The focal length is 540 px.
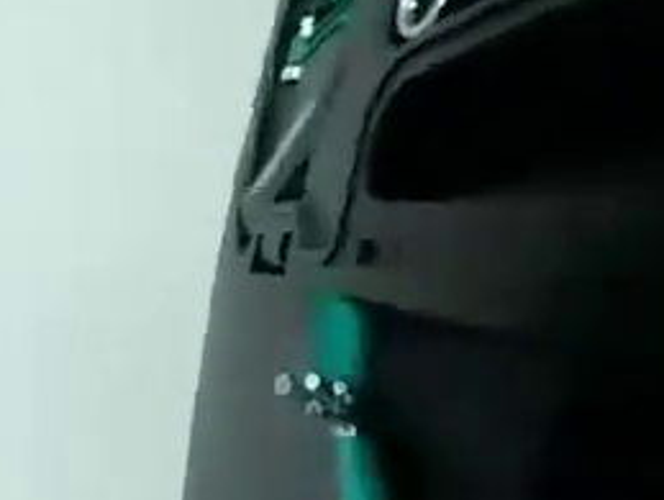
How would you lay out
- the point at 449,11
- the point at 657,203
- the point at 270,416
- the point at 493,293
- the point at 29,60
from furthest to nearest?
the point at 29,60
the point at 270,416
the point at 449,11
the point at 493,293
the point at 657,203

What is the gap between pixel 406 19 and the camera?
0.123 metres

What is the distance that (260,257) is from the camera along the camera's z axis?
19.6 cm

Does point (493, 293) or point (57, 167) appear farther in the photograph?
point (57, 167)

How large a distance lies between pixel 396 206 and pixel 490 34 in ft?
0.128

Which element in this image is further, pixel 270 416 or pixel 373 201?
pixel 270 416

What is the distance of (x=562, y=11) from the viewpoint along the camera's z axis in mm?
71

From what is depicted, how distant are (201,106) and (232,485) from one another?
0.331 meters

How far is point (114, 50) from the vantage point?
44.6cm

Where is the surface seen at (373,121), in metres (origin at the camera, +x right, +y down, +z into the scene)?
(0.009, -0.029, 0.121)

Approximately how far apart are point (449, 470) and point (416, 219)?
0.191 feet

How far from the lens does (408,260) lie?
0.100 m

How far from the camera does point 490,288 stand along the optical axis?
3.06 inches

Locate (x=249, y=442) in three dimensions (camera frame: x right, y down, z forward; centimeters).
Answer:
(-4.8, 10.8, 29.3)

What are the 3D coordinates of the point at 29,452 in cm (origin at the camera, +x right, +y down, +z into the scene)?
(-28.2, 17.6, 41.8)

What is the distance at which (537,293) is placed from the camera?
68 millimetres

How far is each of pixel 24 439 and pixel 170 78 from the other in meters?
0.354

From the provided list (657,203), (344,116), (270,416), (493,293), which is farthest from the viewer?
(270,416)

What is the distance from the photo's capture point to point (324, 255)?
137 mm

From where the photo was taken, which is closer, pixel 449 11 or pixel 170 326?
pixel 449 11

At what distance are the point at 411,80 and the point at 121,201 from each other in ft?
1.316

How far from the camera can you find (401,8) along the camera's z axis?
0.128 meters

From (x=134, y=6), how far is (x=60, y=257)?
23.9 centimetres
